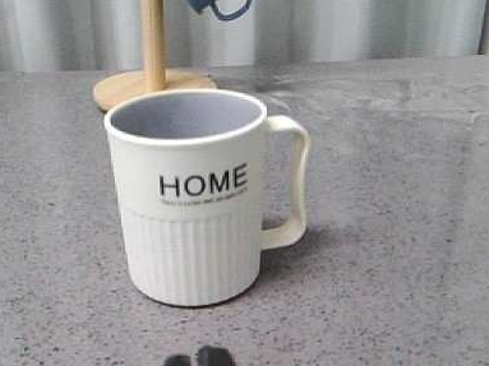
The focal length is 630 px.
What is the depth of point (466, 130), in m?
0.542
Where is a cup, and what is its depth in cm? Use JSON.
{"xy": [188, 148], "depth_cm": 28.5}
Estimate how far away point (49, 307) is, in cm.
34.3
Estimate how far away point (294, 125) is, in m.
0.332
